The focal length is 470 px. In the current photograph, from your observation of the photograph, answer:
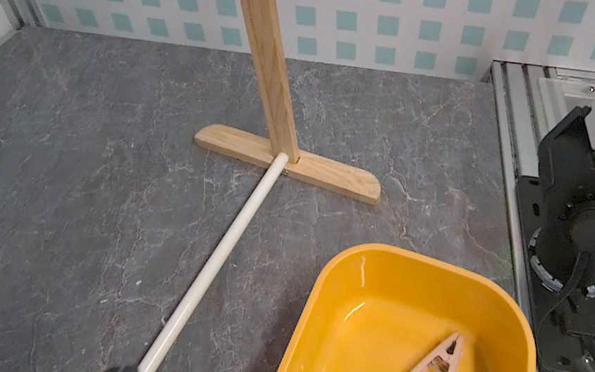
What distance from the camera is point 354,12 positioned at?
0.635m

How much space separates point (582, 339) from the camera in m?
0.375

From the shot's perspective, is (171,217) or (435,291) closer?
(435,291)

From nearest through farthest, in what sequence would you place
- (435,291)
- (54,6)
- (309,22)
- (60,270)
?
1. (435,291)
2. (60,270)
3. (309,22)
4. (54,6)

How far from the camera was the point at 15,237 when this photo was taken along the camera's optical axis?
0.492m

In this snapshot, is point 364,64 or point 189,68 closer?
point 189,68

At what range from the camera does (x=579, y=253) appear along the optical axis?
359mm

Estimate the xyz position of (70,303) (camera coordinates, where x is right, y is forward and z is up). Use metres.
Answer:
(-0.192, 0.445, -0.091)

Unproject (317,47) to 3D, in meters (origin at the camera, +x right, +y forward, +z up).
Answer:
(0.033, 0.695, 0.201)

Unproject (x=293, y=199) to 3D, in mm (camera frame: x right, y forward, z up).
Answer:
(-1, 501, -10)

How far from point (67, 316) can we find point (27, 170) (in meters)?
0.191

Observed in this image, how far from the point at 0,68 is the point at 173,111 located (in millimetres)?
266

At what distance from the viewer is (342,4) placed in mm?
632

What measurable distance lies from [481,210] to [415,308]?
0.448 ft

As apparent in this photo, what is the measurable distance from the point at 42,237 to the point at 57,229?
0.046 feet

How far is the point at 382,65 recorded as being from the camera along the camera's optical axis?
0.687m

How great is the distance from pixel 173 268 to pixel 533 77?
504mm

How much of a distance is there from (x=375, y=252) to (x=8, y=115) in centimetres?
49.1

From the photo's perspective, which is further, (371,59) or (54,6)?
(54,6)

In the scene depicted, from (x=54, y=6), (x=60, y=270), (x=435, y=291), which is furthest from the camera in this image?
(x=54, y=6)

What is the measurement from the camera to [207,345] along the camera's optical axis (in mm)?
413

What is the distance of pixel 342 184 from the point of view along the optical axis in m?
0.494

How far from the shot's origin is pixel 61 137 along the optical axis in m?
0.578
